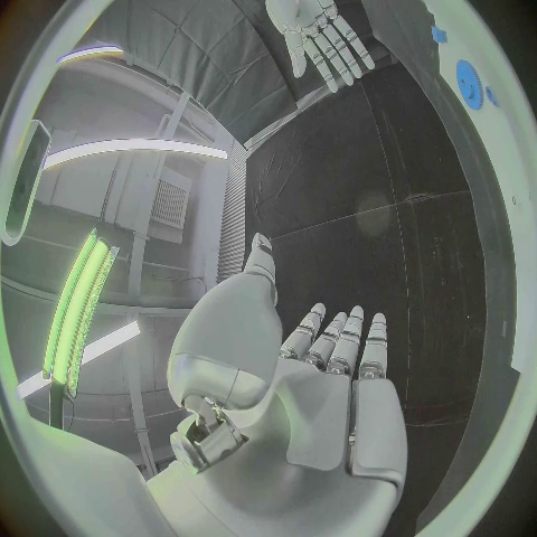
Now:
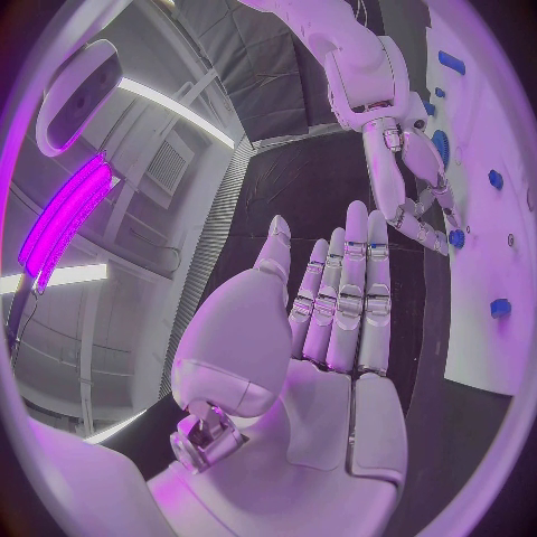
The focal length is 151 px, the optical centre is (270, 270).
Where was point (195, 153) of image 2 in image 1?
[192, 179]
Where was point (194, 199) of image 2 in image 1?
[204, 223]
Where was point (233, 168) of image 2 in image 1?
[232, 177]
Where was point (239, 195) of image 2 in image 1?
[246, 201]
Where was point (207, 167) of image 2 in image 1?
[208, 186]
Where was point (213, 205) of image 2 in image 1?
[223, 221]
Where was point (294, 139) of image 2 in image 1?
[285, 121]
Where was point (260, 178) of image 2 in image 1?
[262, 176]
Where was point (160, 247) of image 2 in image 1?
[184, 281]
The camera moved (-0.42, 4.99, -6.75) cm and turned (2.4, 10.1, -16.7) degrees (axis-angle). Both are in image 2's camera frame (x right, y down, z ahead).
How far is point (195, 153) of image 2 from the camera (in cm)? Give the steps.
Match in image 1: (192, 179)
Lens distortion: too large to triangulate
Depth ≈ 188.6 cm
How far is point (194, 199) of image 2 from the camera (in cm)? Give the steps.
Match in image 1: (204, 223)
Lens distortion: too large to triangulate
Depth ≈ 180.5 cm
